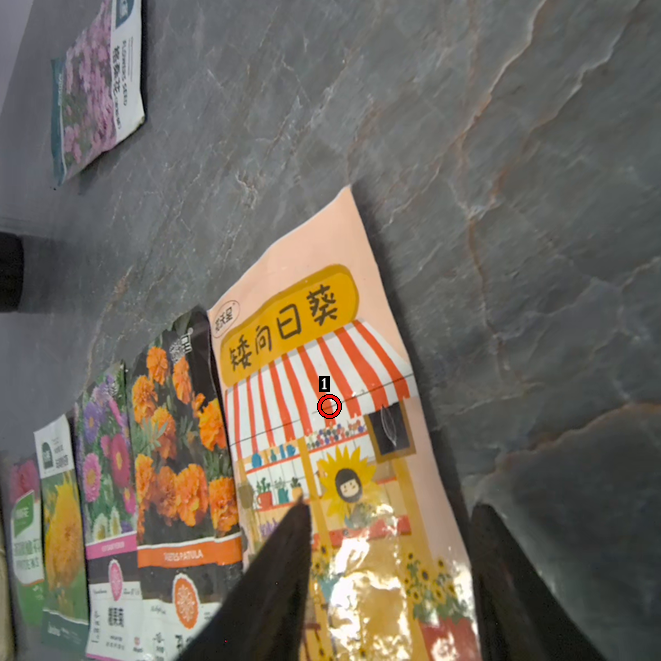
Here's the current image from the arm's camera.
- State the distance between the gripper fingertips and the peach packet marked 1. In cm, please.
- approx 5.3 centimetres
